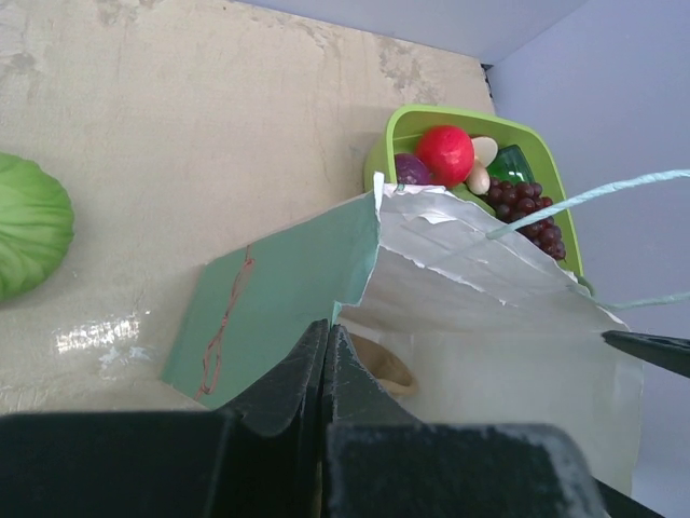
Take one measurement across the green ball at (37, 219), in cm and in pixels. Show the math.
True span ≈ 7.9 cm
Edge pixels: (37, 164), (37, 285)
Apparent span = 285 - 164 = 121 px
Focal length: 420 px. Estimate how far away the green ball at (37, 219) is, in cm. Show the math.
Distance = focal length · true span / apparent span = 420 · 7.9 / 121 = 27.4 cm
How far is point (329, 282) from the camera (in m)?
0.169
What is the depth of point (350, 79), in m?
0.546
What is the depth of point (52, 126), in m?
0.338
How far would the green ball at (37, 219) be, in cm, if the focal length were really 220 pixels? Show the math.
Distance = focal length · true span / apparent span = 220 · 7.9 / 121 = 14.4 cm
